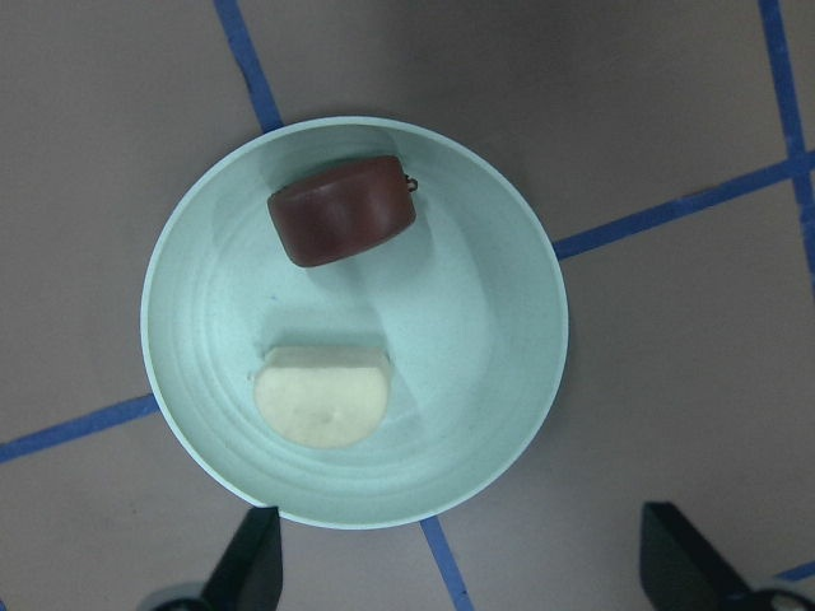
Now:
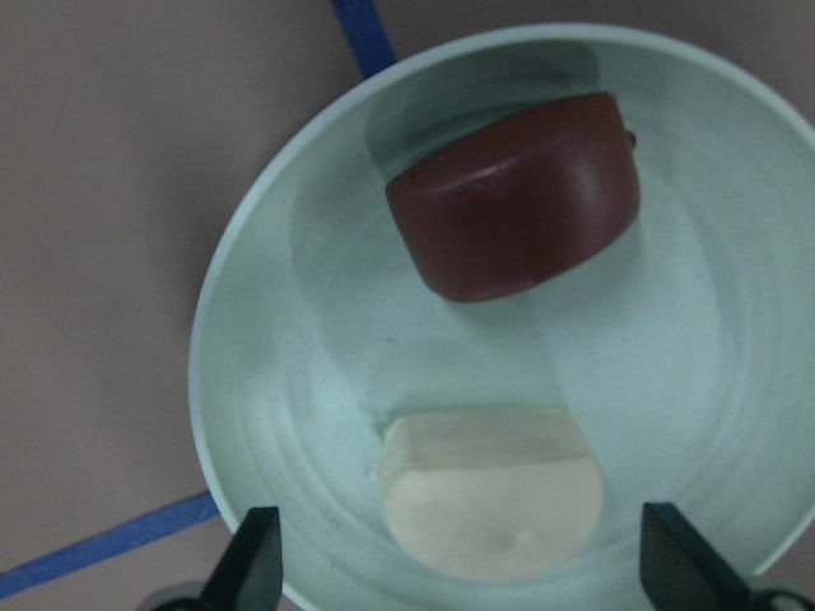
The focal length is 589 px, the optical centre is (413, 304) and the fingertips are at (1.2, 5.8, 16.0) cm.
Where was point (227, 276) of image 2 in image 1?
[170, 244]
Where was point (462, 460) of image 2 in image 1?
[303, 364]
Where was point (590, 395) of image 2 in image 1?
[402, 345]
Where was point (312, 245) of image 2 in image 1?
[226, 232]
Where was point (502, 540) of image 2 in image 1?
[324, 416]
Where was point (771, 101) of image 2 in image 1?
[485, 167]
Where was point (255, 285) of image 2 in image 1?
[188, 254]
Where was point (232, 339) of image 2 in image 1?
[171, 286]
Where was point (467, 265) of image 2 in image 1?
[306, 242]
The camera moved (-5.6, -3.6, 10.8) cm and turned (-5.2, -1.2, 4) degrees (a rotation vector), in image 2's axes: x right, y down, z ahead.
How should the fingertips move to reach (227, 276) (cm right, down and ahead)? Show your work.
Same point in image 1: (170, 244)
Lens distortion: small
With the camera's turn undone = (170, 244) rotated by (5.2, 1.2, -4) degrees = (176, 207)
Parallax in y = 207 − 276 = -69 px
Pixels from centre = 207 − 304 = -97 px
Depth = (focal length × move down − pixels from centre × move ahead) ÷ parallax = (589 × (-3.6) − (-97) × 10.8) ÷ (-69) = (-2120.4 − (-1047.6)) ÷ (-69) = -1072.8 ÷ (-69) = 15.5 cm
Right of the camera = (x − centre x) × depth ÷ focal length = (227 − 413) × 15.5 ÷ 589 = -4.9 cm
Down from the camera = (y − centre y) × depth ÷ focal length = (276 − 304) × 15.5 ÷ 589 = -0.7 cm
From the fingertips = (right, down, depth) − fingertips = (-4.9, -0.7, 15.5) − (1.2, 5.8, 16.0) = (-6.1, -6.5, -0.5) cm
Would closing now pinch that exact spot? no
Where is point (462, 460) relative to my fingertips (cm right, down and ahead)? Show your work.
Same point in image 1: (303, 364)
Lens distortion: small
With the camera's turn undone = (303, 364) rotated by (5.2, 1.2, -4) degrees = (319, 317)
Parallax in x = 319 − 462 = -143 px
Pixels from centre = 319 − 413 = -94 px
Depth = (focal length × move right − pixels from centre × move ahead) ÷ parallax = (589 × (-5.6) − (-94) × 10.8) ÷ (-143) = (-3298.4 − (-1015.2)) ÷ (-143) = -2283.2 ÷ (-143) = 16.0 cm
Right of the camera = (x − centre x) × depth ÷ focal length = (462 − 413) × 16.0 ÷ 589 = 1.3 cm
Down from the camera = (y − centre y) × depth ÷ focal length = (460 − 304) × 16.0 ÷ 589 = 4.2 cm
From the fingertips = (right, down, depth) − fingertips = (1.3, 4.2, 16.0) − (1.2, 5.8, 16.0) = (0.1, -1.6, 0.0) cm
Would closing now pinch that exact spot? maybe
